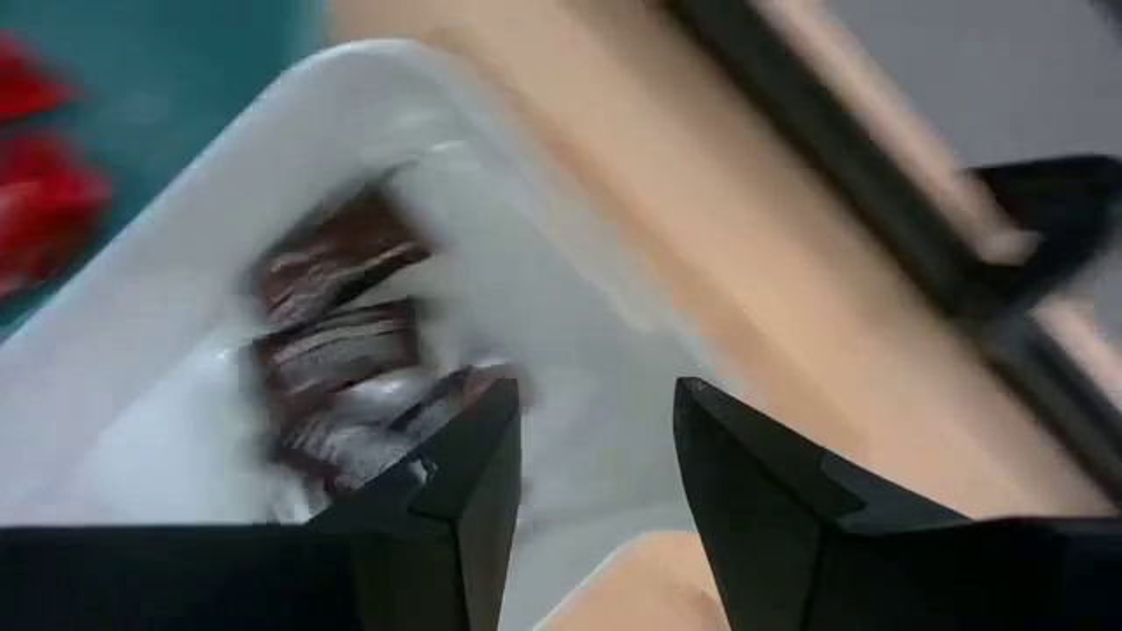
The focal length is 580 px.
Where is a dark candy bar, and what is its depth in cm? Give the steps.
Pixel: (344, 253)
Endpoints: (258, 297), (400, 219)
Span in pixels = sqrt((400 - 258)^2 + (297 - 219)^2) = 162 px
Real span ≈ 4.8 cm
Distance from the camera = focal length * real span / span in pixels = 580 * 4.8 / 162 = 17.2 cm
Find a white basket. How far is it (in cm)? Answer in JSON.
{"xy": [127, 409], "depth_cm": 18.5}
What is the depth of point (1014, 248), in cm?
20.8
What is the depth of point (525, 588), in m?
0.19
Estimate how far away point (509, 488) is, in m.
0.08
